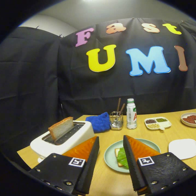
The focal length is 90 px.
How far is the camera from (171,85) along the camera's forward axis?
54.7cm

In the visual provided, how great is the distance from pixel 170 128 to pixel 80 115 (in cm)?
84.1

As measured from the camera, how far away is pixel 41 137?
0.198 m

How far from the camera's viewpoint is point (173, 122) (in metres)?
0.412

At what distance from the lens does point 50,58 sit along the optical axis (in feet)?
2.973

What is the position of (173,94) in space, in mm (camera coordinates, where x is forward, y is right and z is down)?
(551, 629, -39)

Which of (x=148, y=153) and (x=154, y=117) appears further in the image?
(x=154, y=117)

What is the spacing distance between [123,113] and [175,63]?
702mm

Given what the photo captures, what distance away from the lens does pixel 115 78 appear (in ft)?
2.434

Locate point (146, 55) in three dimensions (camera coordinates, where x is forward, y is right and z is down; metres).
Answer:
(0.592, 0.388, -0.424)

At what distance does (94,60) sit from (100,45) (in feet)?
0.673

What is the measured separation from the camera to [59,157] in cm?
6.6

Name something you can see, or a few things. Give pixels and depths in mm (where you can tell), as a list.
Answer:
- bottle [131, 114]: 467 mm
- white tray [183, 148]
- divided dish [157, 123]: 449 mm
- green plate [109, 155]: 273 mm
- utensil holder [116, 120]: 523 mm
- bowl [193, 120]

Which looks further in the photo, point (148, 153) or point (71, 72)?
point (71, 72)

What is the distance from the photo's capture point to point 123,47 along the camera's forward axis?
0.668 m

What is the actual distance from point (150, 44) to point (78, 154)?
0.918 metres

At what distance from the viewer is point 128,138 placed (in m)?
0.122

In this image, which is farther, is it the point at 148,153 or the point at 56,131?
the point at 56,131
